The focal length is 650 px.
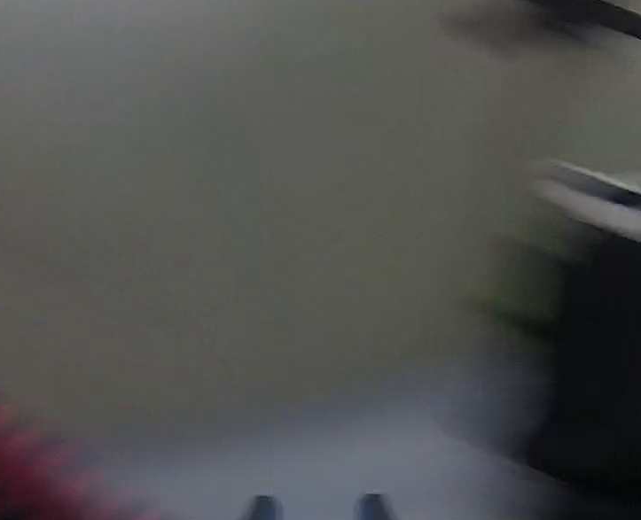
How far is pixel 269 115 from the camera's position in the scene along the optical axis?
630 mm

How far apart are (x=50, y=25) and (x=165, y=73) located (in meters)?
0.130

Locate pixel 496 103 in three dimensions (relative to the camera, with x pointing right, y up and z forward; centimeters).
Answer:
(16.9, 15.6, 61.5)

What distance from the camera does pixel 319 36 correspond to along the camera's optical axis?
0.607 m

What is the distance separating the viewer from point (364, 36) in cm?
60.7

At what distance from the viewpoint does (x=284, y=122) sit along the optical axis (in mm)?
632

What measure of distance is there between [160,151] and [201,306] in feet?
0.561

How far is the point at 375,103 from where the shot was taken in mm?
625

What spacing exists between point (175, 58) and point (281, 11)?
11.1cm

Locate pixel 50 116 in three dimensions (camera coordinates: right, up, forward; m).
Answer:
(-0.274, 0.154, 0.629)

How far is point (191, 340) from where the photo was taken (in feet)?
2.317

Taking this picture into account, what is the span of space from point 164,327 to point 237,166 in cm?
19.5

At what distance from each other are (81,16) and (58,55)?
46 millimetres

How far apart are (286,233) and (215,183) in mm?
87

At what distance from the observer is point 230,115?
0.631 metres

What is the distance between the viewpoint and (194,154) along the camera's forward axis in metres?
0.643

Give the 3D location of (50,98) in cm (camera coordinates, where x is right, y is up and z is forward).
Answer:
(-27.3, 17.2, 62.2)

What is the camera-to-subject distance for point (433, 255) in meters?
0.669
